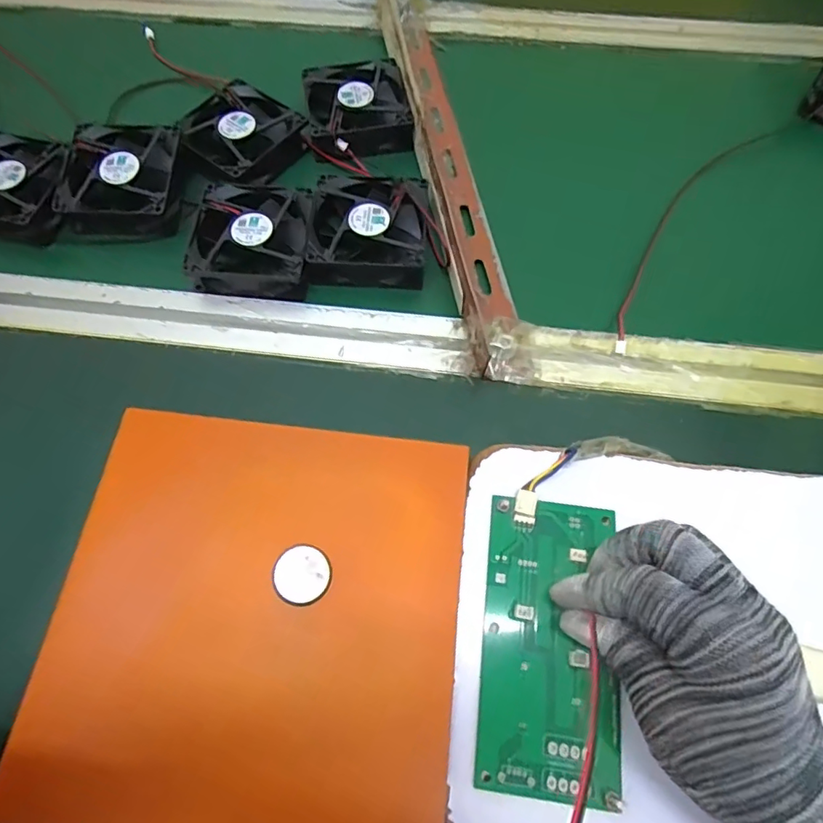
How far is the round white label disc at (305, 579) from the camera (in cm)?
27.4
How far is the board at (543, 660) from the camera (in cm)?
26.2
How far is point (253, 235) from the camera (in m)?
0.363
